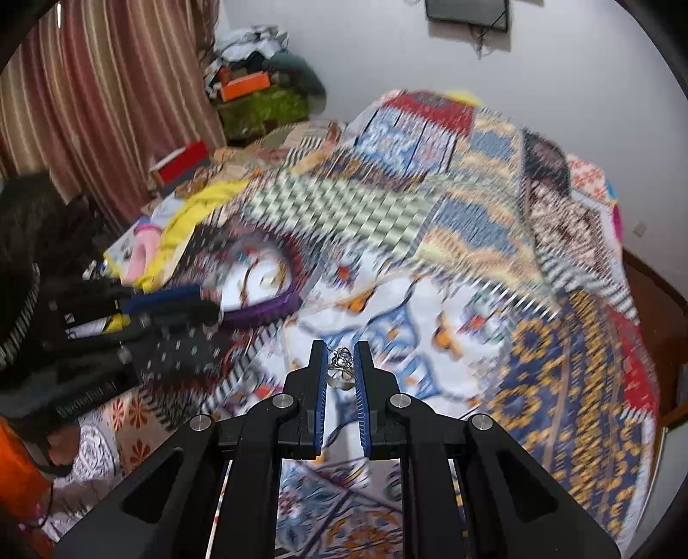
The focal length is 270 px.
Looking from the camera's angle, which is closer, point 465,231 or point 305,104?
point 465,231

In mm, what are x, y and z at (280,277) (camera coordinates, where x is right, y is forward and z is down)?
(-53, 254, -7)

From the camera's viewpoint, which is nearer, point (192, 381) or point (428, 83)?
point (192, 381)

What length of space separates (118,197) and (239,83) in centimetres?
99.4

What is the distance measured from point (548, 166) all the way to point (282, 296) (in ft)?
2.167

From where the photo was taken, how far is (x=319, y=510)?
0.136m

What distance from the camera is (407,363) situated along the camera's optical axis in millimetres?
212

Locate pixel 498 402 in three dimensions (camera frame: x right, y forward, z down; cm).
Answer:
(12.7, 16.4, 9.2)

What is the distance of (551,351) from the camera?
16.8 cm

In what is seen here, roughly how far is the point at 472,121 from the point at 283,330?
2.282 ft

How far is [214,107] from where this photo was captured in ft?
4.374

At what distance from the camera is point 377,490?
0.146 m

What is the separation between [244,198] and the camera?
40.8cm

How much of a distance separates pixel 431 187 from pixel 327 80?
145.9cm

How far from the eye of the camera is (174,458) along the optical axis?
4.8cm

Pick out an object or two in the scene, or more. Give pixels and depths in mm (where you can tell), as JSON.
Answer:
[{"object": "dish", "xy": [262, 316], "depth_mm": 240}, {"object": "small silver ring", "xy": [341, 366]}]

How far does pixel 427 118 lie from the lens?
21.37 inches

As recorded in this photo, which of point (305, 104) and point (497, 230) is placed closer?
point (497, 230)
